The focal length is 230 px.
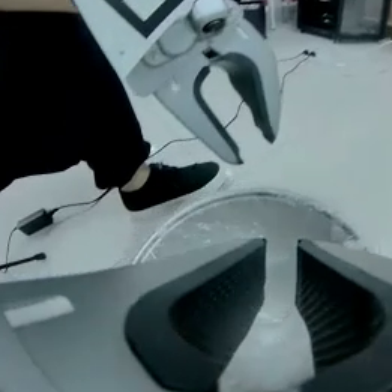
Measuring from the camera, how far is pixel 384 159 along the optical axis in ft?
1.666

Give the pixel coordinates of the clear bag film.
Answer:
[270,334]

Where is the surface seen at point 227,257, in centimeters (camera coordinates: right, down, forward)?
(1.3, 2.7, 10.2)

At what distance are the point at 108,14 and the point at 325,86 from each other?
3.201 feet

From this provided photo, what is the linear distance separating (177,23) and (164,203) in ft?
1.781

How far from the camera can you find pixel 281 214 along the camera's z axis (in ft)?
0.812

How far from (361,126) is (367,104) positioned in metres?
0.162

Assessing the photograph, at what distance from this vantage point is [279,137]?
69.1 cm

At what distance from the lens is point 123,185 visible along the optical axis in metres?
0.562

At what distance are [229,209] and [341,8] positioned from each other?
1514 mm

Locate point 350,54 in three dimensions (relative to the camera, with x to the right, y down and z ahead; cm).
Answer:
(83.6, -78.1, 89.6)

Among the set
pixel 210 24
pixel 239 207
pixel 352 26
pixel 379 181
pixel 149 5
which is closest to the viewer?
pixel 149 5

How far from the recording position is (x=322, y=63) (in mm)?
905

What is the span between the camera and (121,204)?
716mm

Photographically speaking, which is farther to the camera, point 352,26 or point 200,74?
point 352,26

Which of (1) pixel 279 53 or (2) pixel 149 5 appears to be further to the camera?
(1) pixel 279 53

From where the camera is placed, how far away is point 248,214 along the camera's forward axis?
265 mm

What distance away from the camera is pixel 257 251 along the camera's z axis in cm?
10.9
